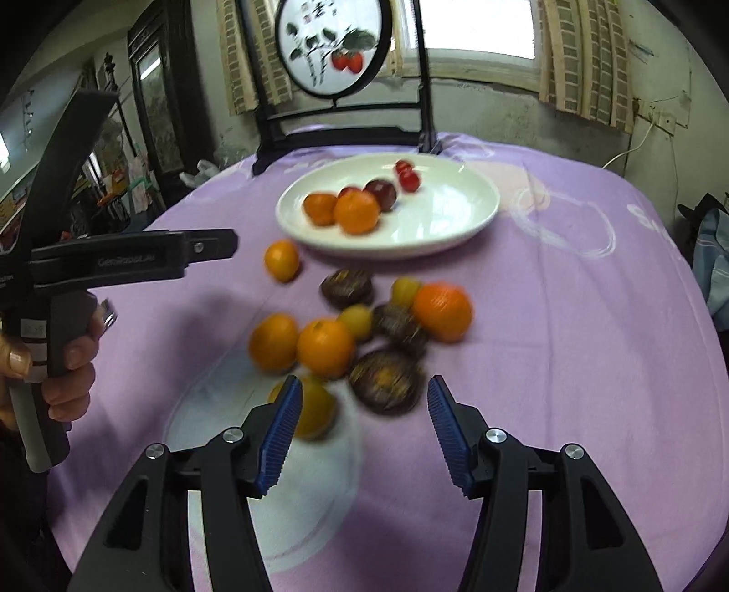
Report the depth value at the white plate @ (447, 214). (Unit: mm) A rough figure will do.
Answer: 294
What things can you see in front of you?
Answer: I can see orange, yellow-green, dark brown and red fruits, a white plate, a purple tablecloth, a chair, curtains and a hand holding a black device.
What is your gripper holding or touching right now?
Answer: Nothing; its jaws are open.
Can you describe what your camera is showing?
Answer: A table with a purple cloth has assorted round fruits scattered on it in front of a white plate holding more fruits, while a hand grips a black device on the left.
